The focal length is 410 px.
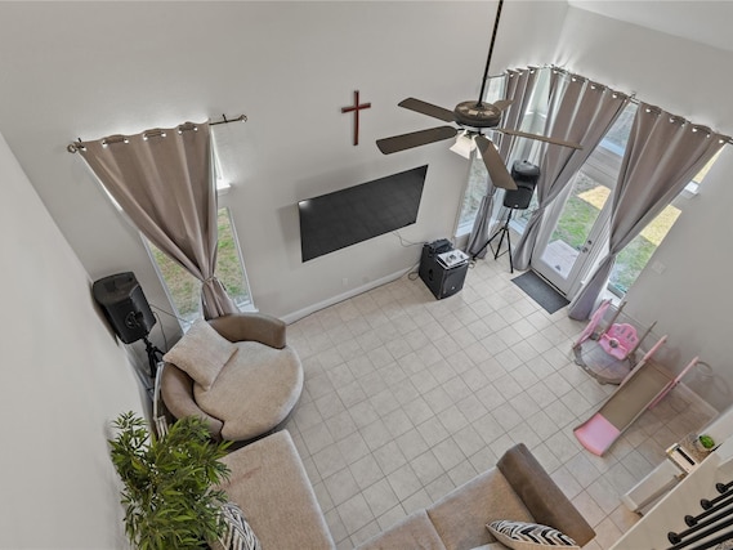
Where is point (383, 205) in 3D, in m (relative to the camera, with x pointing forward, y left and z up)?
(4.48, -0.19, 0.76)

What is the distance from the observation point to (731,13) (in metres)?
2.80

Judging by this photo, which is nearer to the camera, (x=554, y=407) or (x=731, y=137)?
(x=731, y=137)

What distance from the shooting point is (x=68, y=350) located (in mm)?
2271

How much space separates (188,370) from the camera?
3.71m

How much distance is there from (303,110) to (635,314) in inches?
167

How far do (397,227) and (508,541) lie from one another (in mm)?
3205

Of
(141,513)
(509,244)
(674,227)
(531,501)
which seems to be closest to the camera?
(141,513)

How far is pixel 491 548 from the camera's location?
2.75 meters

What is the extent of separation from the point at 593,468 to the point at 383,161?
3.62 m

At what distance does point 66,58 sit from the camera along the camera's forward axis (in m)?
2.55

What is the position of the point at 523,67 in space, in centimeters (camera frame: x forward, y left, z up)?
(438, -170, 224)

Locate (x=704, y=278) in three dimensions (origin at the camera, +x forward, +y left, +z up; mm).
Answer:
(3842, -3264, -38)

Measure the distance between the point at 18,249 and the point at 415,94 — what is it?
3.25 m

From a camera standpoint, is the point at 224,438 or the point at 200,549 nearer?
the point at 200,549

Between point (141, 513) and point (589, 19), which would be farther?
point (589, 19)

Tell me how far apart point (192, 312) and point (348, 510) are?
2482 mm

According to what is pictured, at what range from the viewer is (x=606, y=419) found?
4076mm

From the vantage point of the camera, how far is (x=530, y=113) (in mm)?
4993

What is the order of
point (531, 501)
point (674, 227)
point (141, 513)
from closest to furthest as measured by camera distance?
point (141, 513) → point (531, 501) → point (674, 227)

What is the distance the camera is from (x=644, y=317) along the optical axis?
454 cm

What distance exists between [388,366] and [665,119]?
3.61 metres

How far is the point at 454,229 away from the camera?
557cm
